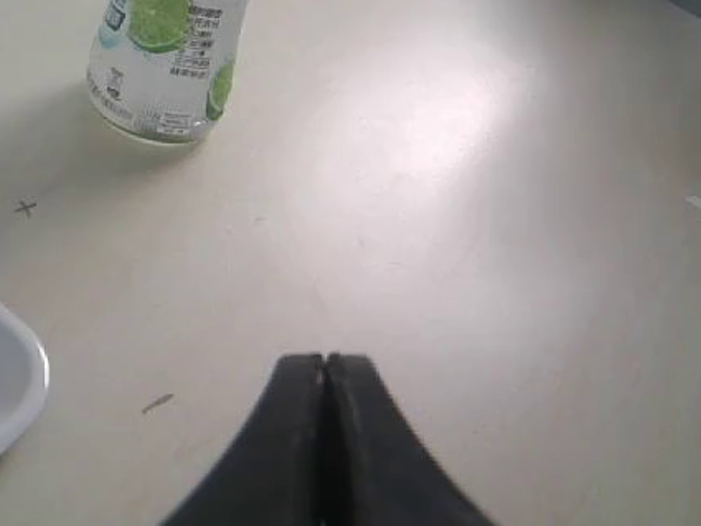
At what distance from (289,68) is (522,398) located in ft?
0.809

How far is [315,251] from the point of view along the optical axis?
38.2 cm

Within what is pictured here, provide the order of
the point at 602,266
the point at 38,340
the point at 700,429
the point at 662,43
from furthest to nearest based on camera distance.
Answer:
the point at 662,43 → the point at 602,266 → the point at 700,429 → the point at 38,340

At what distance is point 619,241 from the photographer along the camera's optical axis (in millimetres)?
490

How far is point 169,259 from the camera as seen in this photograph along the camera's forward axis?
34.4cm

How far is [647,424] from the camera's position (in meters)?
0.386

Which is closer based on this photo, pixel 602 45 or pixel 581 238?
pixel 581 238

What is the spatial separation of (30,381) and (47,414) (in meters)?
0.012

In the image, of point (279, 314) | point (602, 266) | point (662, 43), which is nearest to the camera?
point (279, 314)

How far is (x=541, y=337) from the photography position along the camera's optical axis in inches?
15.76

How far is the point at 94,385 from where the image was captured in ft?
0.946

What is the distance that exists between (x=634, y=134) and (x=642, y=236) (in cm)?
13.5

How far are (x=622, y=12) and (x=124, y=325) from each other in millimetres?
675

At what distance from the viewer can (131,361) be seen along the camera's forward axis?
301 mm

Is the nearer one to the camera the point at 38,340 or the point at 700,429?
the point at 38,340

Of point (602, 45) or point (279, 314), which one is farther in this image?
point (602, 45)

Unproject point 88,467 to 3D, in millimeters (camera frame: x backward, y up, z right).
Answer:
(-267, -66, -85)

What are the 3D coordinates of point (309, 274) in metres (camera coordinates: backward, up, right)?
(-0.370, -0.005, -0.019)

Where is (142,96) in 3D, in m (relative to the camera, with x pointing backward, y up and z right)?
(-0.363, 0.076, -0.095)

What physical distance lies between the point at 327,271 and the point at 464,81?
252 mm

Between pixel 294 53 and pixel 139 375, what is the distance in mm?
276

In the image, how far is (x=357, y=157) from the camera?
1.479 feet

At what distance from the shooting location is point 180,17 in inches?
13.42
